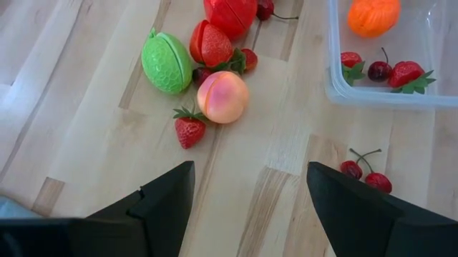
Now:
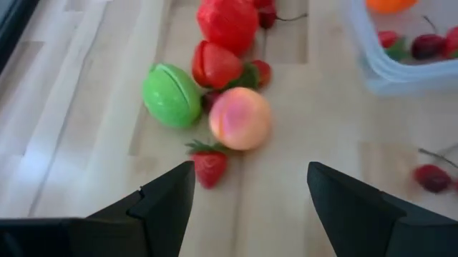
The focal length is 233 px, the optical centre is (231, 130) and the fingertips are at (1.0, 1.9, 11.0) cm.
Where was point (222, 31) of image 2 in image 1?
[223, 16]
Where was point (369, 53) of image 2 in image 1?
[332, 67]
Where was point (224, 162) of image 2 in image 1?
[203, 130]
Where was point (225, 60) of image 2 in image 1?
[220, 44]
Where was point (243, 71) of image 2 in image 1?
[233, 56]
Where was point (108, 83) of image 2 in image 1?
[105, 33]
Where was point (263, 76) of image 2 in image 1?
[249, 64]
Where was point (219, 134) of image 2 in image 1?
[204, 107]
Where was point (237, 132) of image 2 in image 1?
[218, 109]
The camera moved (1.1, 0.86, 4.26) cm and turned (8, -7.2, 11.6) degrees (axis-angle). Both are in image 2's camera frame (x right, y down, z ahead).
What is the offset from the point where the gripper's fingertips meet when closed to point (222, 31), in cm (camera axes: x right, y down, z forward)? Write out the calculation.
Same point in image 1: (223, 16)
Lens distortion: small
With the camera's turn undone = (223, 16) rotated by (-8, 7.2, -11.6) degrees = (233, 55)
Shift in y = 55 − 31 = 24 px
Pixels from centre = 55 − 130 = -75 px
Depth = (focal length × move down − pixels from centre × move ahead) / shift = (233 × 0.86 − (-75) × 4.26) / 24 = (200.38 − (-319.5)) / 24 = 519.88 / 24 = 21.7 cm
Right of the camera ≈ -0.8 cm
Down from the camera ≈ -9.4 cm
From the fingertips = (right, down, depth) − fingertips = (-0.8, -9.4, 21.7) − (1.0, 1.9, 11.0) = (-1.8, -11.3, 10.7) cm
Would closing now pinch that exact spot? no
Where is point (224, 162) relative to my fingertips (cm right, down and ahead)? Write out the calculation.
Same point in image 1: (203, 130)
Lens distortion: small
With the camera's turn undone = (203, 130) rotated by (-8, 7.2, -11.6) degrees = (236, 165)
Shift in x = 236 − 224 = 12 px
Pixels from centre = 236 − 231 = 5 px
Depth = (focal length × move right − pixels from centre × move ahead) / shift = (233 × 1.1 − 5 × 4.26) / 12 = (256.3 − 21.3) / 12 = 235 / 12 = 19.6 cm
Right of the camera = (x − centre x) × depth / focal length = (224 − 231) × 19.6 / 233 = -0.6 cm
Down from the camera = (y − centre y) × depth / focal length = (162 − 130) × 19.6 / 233 = 2.7 cm
From the fingertips = (right, down, depth) − fingertips = (-0.6, 2.7, 19.6) − (1.0, 1.9, 11.0) = (-1.6, 0.8, 8.6) cm
Would closing now pinch that exact spot? no
